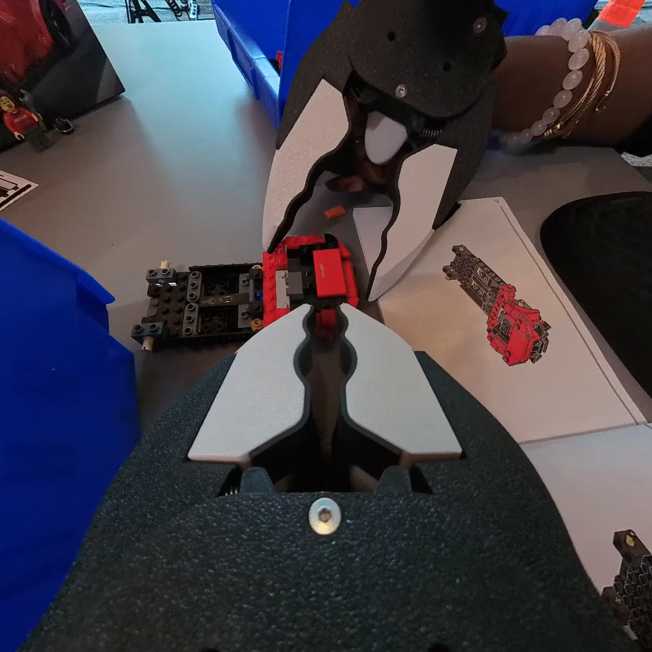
Input: is the spot at pixel x=111, y=401 behind the spot at pixel x=598, y=119 depth-wise
(yes/no)
Output: no
Input: The spot at pixel x=581, y=32 vs the spot at pixel x=107, y=426: is the first one nearer the camera? (yes/no)
Output: no
Input: Would the spot at pixel x=11, y=540 be farther from the viewpoint than the spot at pixel x=565, y=388? (yes/no)
Output: no
Input: Next, the distance between the spot at pixel x=598, y=119 and the spot at pixel x=581, y=32. Use a full sentence.
Output: The distance separating the spot at pixel x=598, y=119 and the spot at pixel x=581, y=32 is roughly 7.8 centimetres.
Input: I'd like the distance from the camera to the spot at pixel x=133, y=161. Use a full sentence.
Output: The z-distance from the camera to the spot at pixel x=133, y=161 is 24.4 centimetres.
